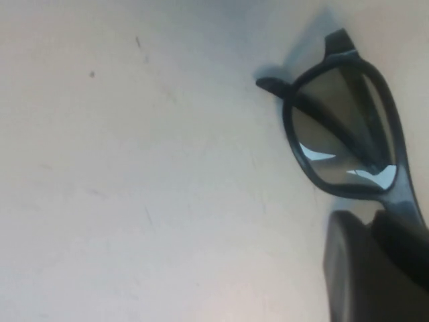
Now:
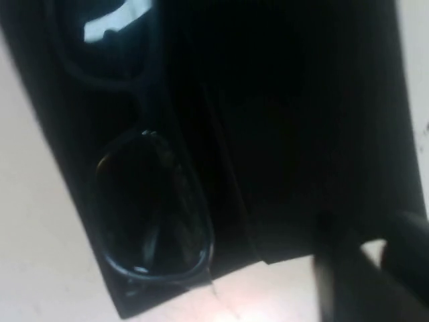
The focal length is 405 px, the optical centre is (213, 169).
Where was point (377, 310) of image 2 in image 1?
on the gripper
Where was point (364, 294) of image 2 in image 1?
on the gripper
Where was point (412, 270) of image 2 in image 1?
on the gripper
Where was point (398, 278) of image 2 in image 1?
on the gripper
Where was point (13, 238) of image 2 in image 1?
out of view
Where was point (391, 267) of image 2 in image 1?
on the gripper
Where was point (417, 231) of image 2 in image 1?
on the gripper
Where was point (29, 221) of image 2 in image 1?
out of view
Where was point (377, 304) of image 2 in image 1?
on the gripper
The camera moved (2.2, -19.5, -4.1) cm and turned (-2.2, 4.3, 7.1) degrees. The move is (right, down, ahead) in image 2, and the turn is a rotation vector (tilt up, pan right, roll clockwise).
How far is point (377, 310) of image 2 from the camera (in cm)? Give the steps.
Match in image 1: it moves with the camera, so can't triangulate
Depth ≈ 7.0 cm
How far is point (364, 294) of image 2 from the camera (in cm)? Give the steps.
Match in image 1: it moves with the camera, so can't triangulate
Depth ≈ 7.5 cm
